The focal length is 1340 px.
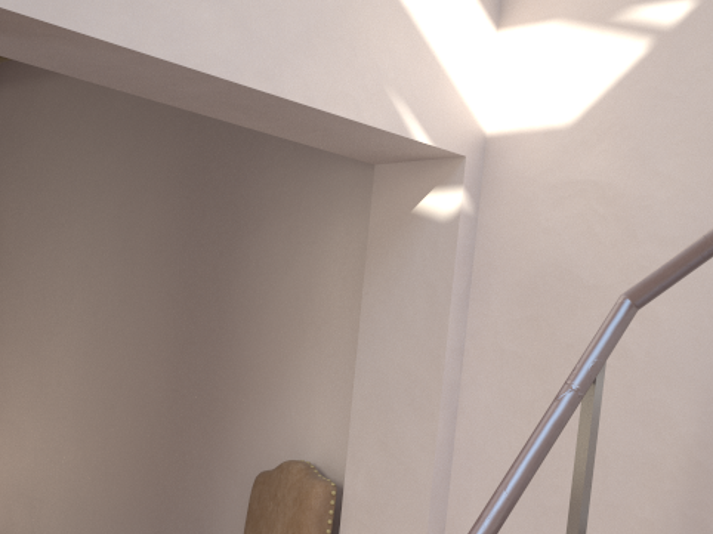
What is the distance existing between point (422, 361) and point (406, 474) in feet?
1.20

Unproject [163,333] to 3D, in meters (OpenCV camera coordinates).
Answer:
(-0.78, 0.27, 5.44)

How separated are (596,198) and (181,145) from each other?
1.99 m

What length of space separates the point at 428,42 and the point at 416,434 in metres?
1.19

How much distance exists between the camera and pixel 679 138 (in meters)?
3.98

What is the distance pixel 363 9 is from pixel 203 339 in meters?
1.68

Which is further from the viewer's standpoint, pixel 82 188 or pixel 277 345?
pixel 82 188

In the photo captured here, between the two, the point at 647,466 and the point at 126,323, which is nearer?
the point at 647,466

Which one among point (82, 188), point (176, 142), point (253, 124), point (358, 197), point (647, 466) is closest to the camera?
point (647, 466)

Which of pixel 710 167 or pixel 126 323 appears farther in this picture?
pixel 126 323

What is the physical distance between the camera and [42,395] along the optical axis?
5.98 m

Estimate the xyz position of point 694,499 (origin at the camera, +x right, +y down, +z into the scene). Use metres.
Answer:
(0.94, 0.64, 3.74)

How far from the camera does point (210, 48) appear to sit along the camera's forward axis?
3628mm

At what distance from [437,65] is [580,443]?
1.74 m

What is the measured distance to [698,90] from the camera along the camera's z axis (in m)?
3.97

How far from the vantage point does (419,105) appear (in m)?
4.22

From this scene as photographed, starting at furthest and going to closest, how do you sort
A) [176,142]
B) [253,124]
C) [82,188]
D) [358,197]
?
[82,188], [176,142], [358,197], [253,124]

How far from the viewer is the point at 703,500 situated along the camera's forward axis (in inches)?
147

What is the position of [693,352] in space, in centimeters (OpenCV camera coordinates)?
(93, 24, 383)

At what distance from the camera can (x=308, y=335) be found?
4874mm

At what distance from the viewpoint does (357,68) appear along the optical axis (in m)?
4.03

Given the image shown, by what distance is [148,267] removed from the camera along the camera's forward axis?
5561mm

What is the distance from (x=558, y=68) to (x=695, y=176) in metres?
0.61
